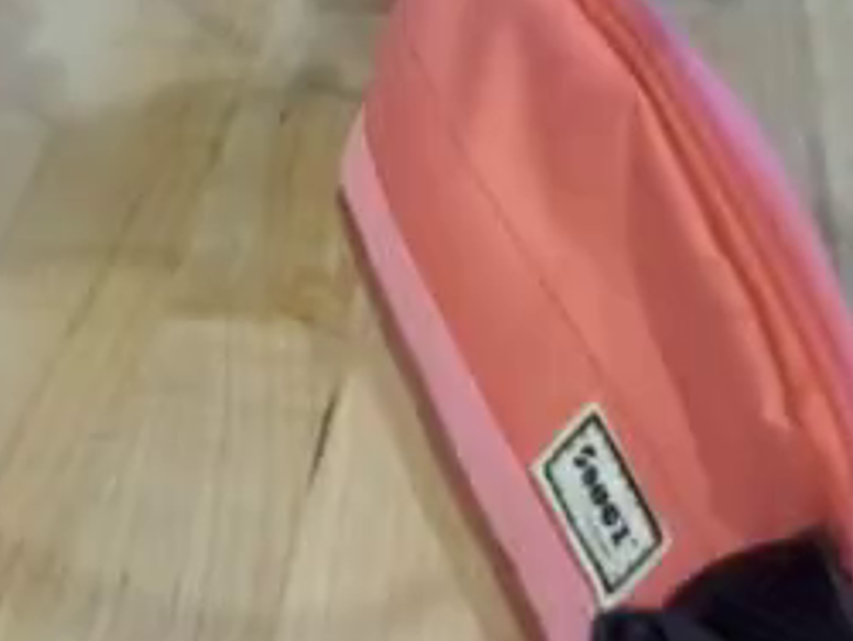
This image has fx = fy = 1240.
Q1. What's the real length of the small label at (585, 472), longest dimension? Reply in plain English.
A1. About 3.0 cm.

